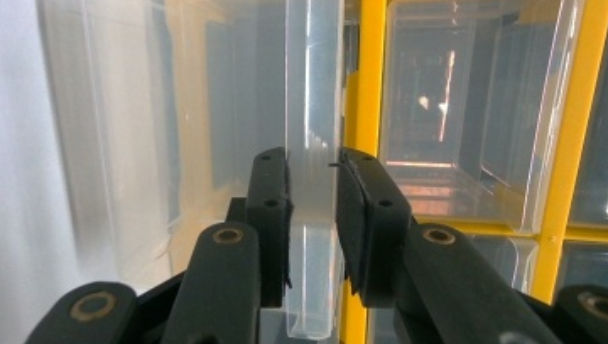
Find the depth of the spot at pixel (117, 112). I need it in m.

about 0.166 m

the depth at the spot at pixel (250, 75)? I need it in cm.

about 20.3 cm

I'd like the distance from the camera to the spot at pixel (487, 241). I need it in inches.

about 7.9 in

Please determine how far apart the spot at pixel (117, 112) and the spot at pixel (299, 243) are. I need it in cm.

about 11.7 cm

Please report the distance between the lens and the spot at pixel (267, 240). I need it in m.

about 0.078 m

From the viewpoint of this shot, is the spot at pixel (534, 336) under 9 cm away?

yes

